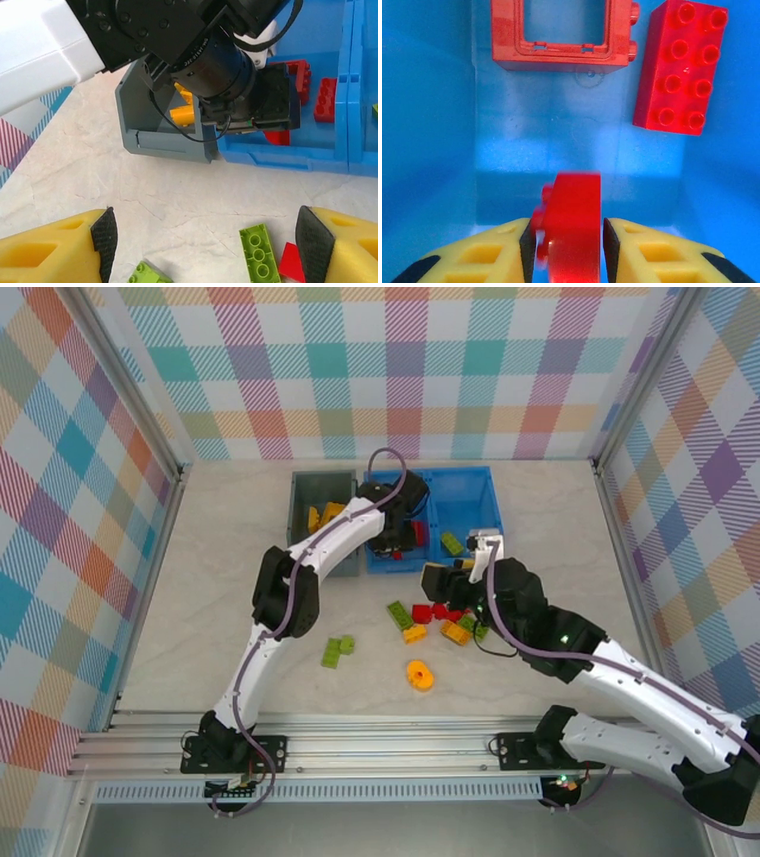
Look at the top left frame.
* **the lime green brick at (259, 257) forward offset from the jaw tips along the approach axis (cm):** 15.4
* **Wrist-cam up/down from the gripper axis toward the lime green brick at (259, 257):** down
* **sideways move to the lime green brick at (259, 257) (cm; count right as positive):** 6.2
